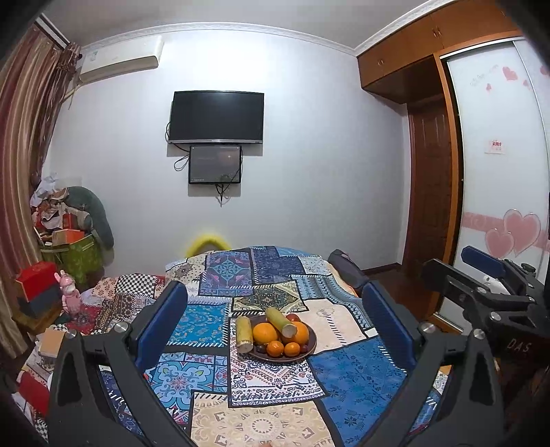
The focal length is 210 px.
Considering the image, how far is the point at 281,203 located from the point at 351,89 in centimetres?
139.6

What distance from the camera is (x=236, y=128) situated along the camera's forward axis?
4.852 ft

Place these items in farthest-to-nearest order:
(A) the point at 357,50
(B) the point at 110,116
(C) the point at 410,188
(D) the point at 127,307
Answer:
(C) the point at 410,188 → (A) the point at 357,50 → (B) the point at 110,116 → (D) the point at 127,307

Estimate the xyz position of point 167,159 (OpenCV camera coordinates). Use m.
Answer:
(-0.838, -0.482, 1.432)

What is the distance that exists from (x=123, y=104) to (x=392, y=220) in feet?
9.590

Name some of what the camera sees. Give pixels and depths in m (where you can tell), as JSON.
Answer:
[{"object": "wooden door", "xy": [429, 193], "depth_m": 1.808}, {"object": "dark round plate", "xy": [309, 347], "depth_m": 0.427}, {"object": "green box", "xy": [74, 254]}, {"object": "television", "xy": [217, 118], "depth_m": 1.424}, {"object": "patchwork cloth", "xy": [275, 389], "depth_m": 0.300}]

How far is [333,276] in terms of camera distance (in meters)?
0.862

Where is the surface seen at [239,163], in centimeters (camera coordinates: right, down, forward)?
(-27.2, -43.6, 152.7)

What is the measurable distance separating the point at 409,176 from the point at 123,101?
9.827 ft

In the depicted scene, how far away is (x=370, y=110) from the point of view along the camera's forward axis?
185.0 cm

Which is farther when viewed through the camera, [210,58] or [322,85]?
[322,85]

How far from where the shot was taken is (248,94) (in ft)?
4.759

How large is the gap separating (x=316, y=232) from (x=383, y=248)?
954 mm

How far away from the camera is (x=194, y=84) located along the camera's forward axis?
1369 mm

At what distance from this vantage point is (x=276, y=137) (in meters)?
1.643

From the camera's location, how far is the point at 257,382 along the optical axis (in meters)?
0.312

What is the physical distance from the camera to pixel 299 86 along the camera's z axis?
1613 millimetres

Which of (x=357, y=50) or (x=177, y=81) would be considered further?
(x=357, y=50)
